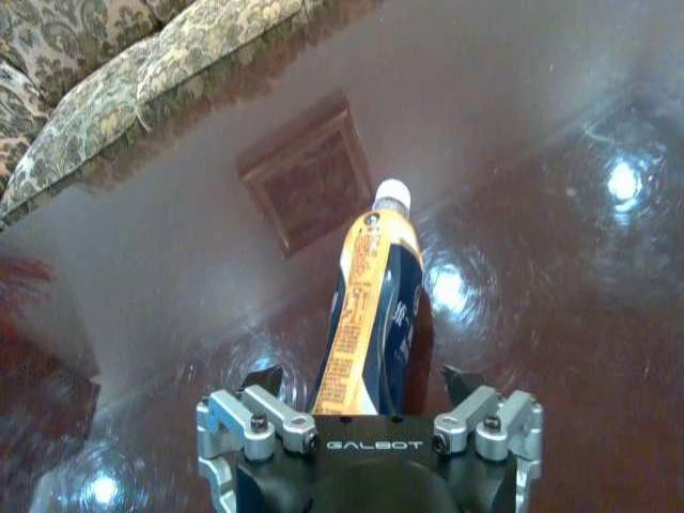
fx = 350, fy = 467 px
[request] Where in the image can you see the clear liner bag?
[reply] I'd need a view that shows the clear liner bag, and this one doesn't.
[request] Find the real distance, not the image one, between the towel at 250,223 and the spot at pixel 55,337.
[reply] This photo doesn't show any towel.
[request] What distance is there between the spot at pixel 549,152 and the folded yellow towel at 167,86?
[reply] I can't find the folded yellow towel in this picture.
